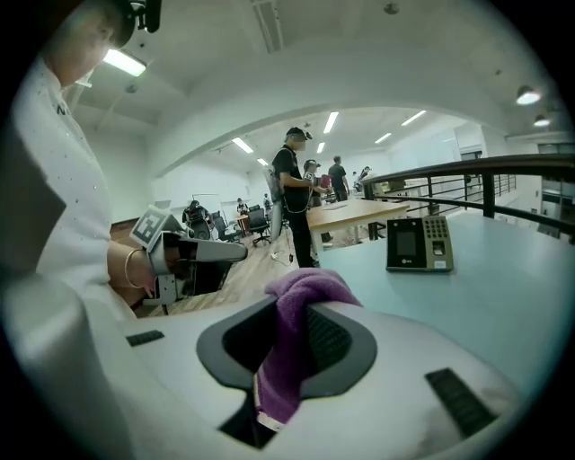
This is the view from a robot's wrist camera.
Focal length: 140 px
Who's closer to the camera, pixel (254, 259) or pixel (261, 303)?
pixel (261, 303)
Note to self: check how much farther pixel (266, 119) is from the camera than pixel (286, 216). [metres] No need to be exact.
0.2 m
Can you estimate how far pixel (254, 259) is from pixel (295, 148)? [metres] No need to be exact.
2.1 m
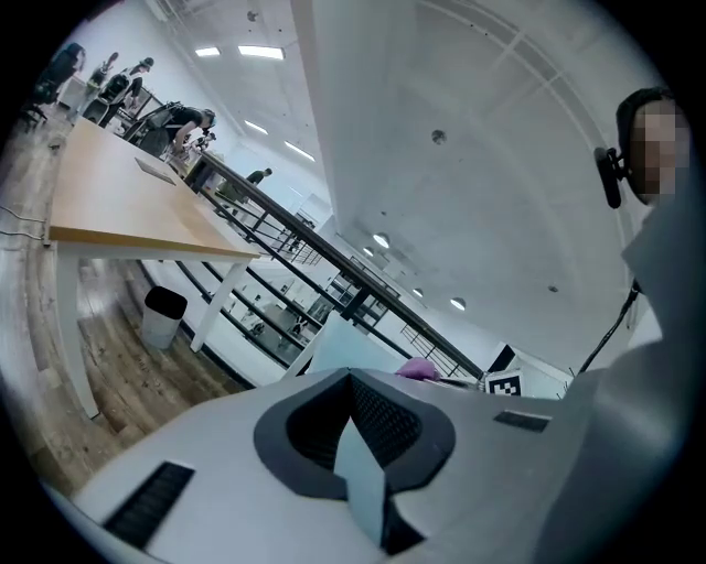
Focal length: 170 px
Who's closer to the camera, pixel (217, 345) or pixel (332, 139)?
pixel (217, 345)
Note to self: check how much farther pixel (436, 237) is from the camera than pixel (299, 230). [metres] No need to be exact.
3.2 m
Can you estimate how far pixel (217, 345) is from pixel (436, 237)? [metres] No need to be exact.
4.7 m
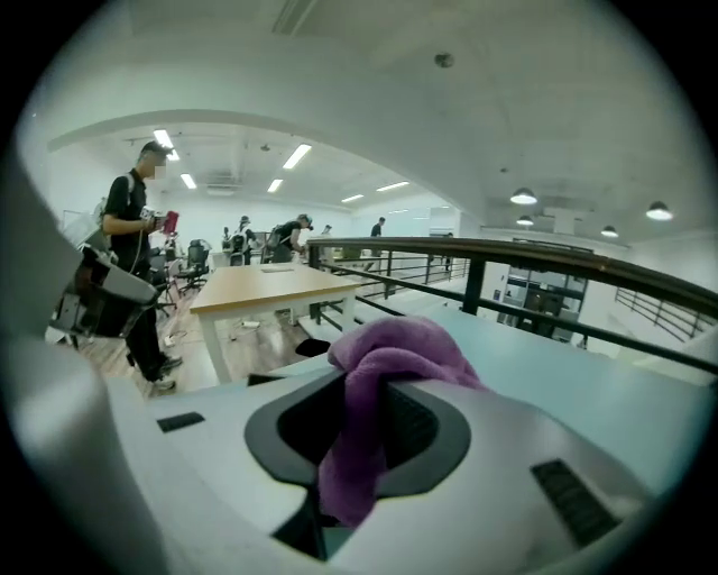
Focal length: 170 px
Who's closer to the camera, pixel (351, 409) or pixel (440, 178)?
pixel (351, 409)
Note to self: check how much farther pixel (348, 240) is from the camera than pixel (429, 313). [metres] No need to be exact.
0.7 m
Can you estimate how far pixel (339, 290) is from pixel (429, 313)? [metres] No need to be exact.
0.5 m
